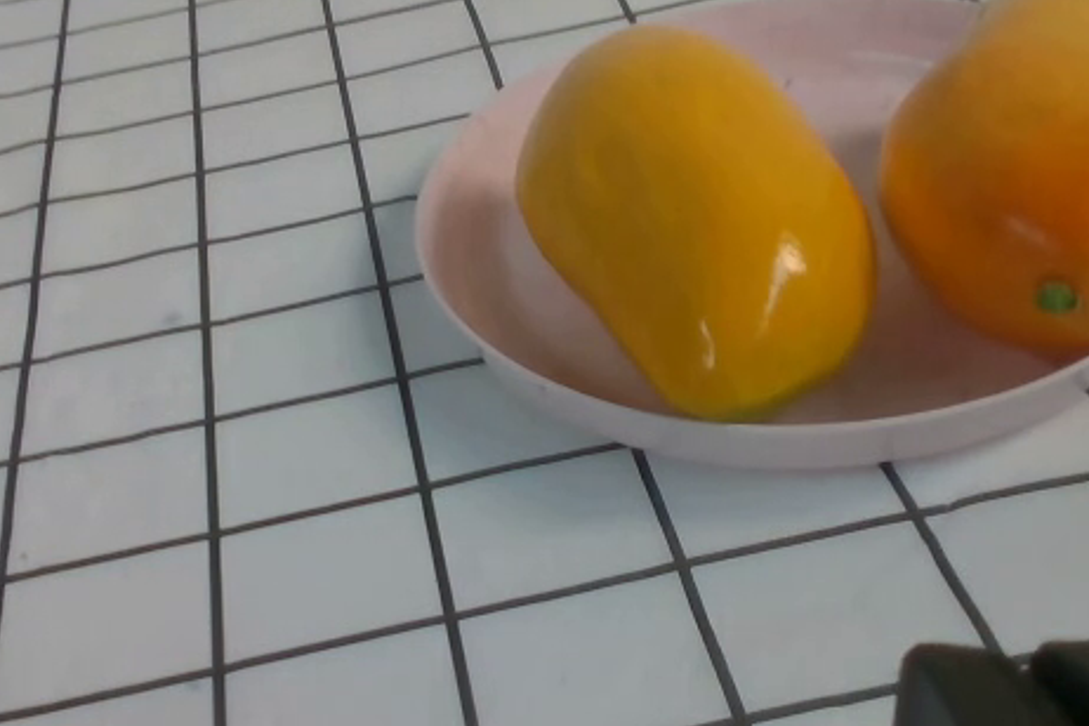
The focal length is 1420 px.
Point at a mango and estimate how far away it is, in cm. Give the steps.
Pixel: (684, 196)
Edge pixels: (593, 307), (810, 126)
Apparent size = sqrt((810 - 593)^2 + (307 - 126)^2) = 283 px
True size: about 6.0 cm
Distance = focal length * true size / apparent size = 1420 * 6.0 / 283 = 30.1 cm
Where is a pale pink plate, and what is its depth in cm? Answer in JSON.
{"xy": [925, 390], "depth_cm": 31.1}
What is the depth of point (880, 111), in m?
0.40
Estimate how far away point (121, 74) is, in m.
0.50
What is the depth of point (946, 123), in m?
0.29
